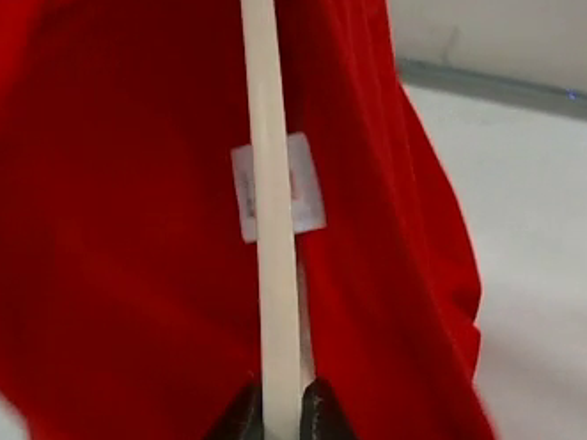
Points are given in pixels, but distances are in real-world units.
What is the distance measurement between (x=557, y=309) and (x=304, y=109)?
16.55 inches

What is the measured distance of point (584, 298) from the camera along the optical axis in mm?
519

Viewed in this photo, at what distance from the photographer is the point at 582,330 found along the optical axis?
498 millimetres

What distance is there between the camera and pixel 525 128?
711mm

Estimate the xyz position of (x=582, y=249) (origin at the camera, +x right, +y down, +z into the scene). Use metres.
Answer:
(0.233, 0.024, 0.559)

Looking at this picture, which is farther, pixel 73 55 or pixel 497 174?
pixel 497 174

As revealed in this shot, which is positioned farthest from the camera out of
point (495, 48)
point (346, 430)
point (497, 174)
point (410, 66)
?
point (410, 66)

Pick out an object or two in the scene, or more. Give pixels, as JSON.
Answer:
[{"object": "t-shirt", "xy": [100, 231]}]

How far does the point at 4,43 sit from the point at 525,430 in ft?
1.35

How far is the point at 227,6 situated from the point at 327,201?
51mm

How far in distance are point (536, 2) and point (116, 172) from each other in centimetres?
59.8

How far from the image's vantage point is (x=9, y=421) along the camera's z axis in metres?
0.65

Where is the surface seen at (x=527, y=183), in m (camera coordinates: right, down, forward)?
(0.215, -0.033, 0.645)

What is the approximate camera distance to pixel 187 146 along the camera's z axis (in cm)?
18.3

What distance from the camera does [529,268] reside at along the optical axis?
563mm

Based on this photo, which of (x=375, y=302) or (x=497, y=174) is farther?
(x=497, y=174)

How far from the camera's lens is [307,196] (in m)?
0.16

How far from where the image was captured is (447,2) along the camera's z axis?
0.75 metres
